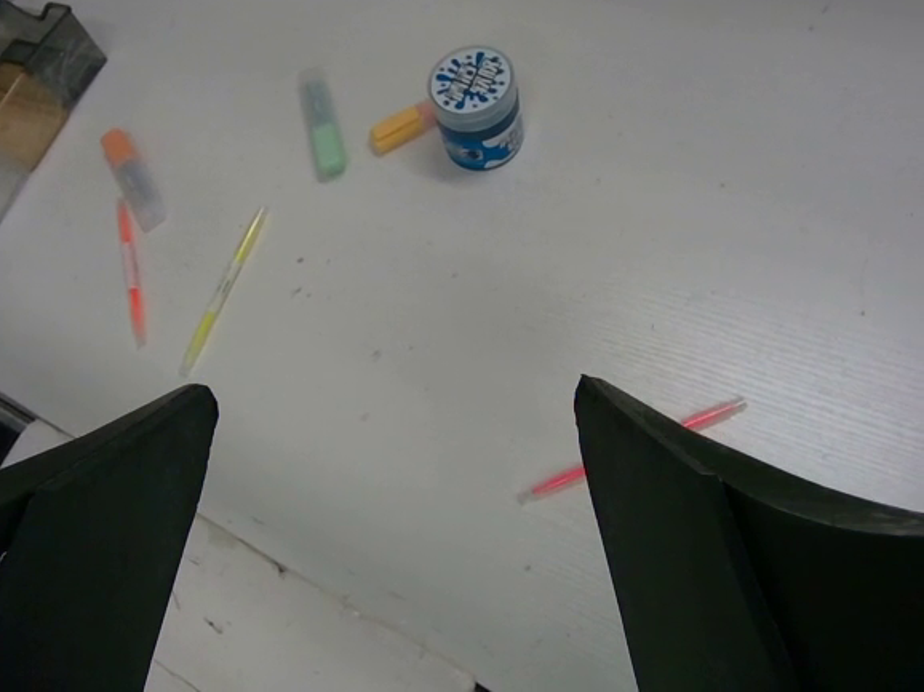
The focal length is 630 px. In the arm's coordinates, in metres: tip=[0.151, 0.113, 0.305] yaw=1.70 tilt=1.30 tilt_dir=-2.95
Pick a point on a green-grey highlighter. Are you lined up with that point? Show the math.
Green-grey highlighter: pixel (322, 123)
Going straight down, the gripper lands at: (515, 518)
Error right in the image ~ -0.142 m
Error up in the image ~ 0.331 m
Image right, in the arm's axes = (cos(yaw), sin(yaw)) = (cos(1.70), sin(1.70)) = (-0.129, 0.992)
Image up, in the arm's axes = (-sin(yaw), cos(yaw)) = (-0.992, -0.129)
Move = error right * image right + error up * image up = -0.142 * (-0.129, 0.992) + 0.331 * (-0.992, -0.129) = (-0.310, -0.184) m
Target = tip + move = (0.151, 0.113) + (-0.310, -0.184) = (-0.159, -0.071) m
Length of the move = sqrt((-0.310)**2 + (-0.184)**2) = 0.360 m
Lined up (within 0.02 m)? 0.360 >= 0.02, so no
